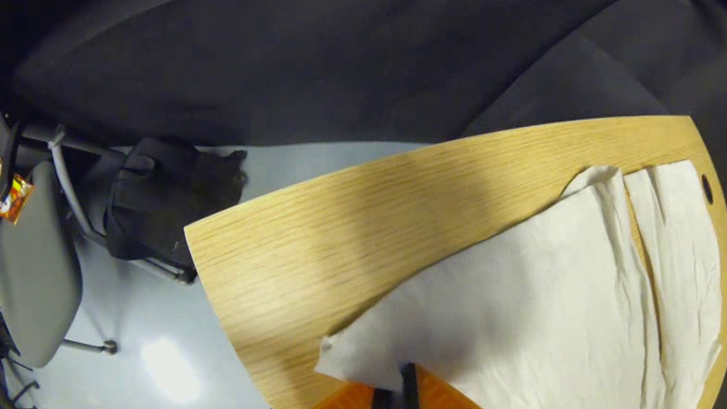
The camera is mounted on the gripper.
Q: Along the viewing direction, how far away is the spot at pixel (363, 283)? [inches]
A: approximately 5.9 in
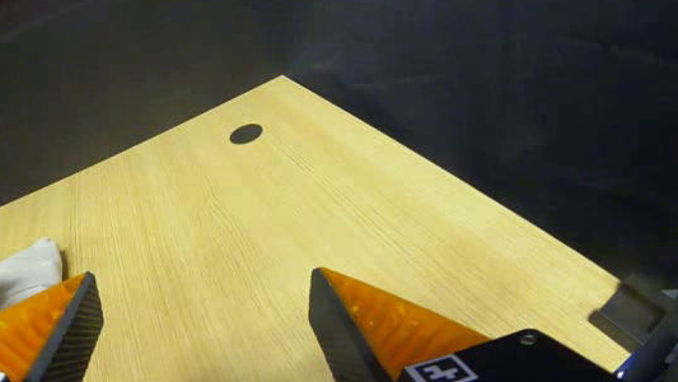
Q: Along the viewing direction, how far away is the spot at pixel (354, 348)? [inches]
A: approximately 4.5 in
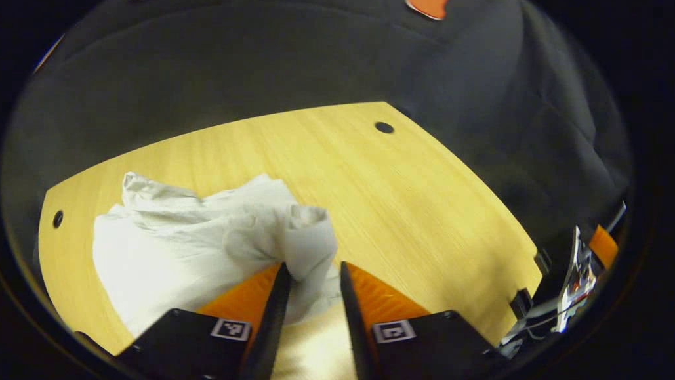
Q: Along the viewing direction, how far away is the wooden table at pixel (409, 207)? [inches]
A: approximately 16.3 in
